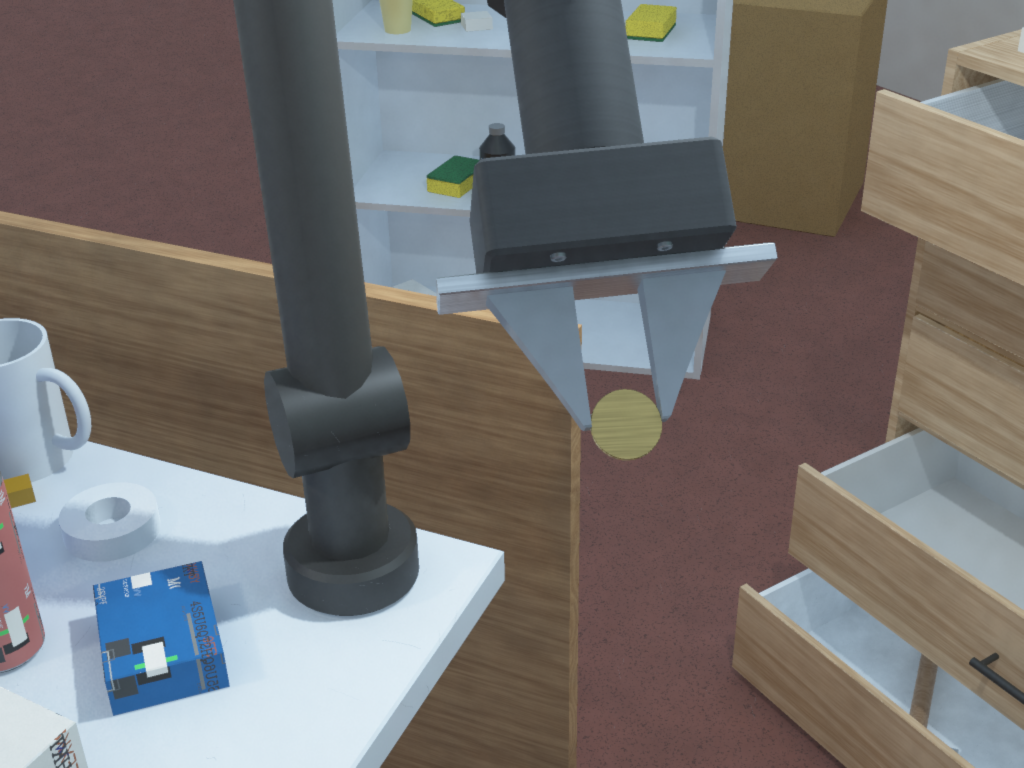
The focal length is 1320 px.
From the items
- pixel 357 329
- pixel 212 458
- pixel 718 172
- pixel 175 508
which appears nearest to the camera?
pixel 718 172

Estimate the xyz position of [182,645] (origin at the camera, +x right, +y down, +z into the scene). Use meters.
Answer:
(-0.202, 0.161, 0.810)

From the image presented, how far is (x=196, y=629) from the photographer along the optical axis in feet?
2.696

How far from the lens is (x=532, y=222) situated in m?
0.408

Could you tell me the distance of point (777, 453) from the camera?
7.655ft

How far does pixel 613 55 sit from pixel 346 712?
49.6 cm

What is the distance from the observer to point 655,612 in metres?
1.986

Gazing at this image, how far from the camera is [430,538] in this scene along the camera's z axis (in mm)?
942

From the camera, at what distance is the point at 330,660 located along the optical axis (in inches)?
33.03

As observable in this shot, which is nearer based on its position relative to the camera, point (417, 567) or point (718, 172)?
point (718, 172)

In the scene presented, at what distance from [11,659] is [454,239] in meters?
2.035

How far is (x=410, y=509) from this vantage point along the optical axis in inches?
43.19

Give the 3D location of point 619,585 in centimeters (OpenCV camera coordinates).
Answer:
(16.6, 31.2, 204.0)

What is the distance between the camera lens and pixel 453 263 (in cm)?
282.7

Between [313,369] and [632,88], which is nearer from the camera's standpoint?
[632,88]

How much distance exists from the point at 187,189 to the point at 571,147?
3.097 meters

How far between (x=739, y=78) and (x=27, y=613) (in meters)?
2.440
